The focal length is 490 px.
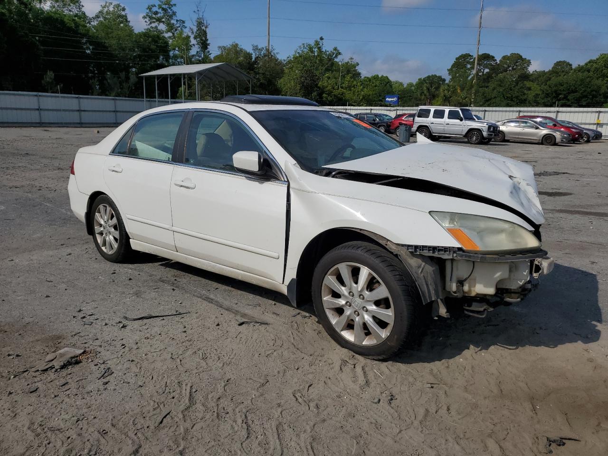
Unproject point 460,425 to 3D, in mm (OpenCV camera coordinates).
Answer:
(846, 1070, 2682)

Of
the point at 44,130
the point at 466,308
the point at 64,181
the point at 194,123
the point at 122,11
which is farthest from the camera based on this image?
the point at 122,11

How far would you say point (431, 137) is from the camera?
2808 centimetres

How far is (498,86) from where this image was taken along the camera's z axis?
199 ft

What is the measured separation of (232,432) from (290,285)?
1.25 meters

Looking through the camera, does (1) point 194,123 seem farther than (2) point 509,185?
Yes

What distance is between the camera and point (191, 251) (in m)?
4.27

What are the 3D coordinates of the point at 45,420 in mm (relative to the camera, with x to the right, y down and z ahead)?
(-1387, 1035, 2658)

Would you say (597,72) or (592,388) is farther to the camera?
(597,72)

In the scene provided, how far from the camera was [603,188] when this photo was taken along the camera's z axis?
10859 millimetres

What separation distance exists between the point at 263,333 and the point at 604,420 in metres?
2.21

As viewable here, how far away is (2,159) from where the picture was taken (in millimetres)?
13188

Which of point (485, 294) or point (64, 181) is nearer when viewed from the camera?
point (485, 294)

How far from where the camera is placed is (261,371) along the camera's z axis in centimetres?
320

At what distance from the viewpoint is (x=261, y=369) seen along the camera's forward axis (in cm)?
322

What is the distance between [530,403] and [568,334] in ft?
3.68

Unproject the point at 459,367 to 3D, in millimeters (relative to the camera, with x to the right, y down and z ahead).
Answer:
(1027, 924, 3266)

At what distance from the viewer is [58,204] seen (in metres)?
8.05

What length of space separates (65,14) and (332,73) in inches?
1460

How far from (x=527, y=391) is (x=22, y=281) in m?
4.38

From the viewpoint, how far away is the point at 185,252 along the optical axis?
171 inches

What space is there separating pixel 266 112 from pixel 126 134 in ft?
5.54

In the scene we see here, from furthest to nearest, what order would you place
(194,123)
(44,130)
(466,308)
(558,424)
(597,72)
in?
(597,72), (44,130), (194,123), (466,308), (558,424)
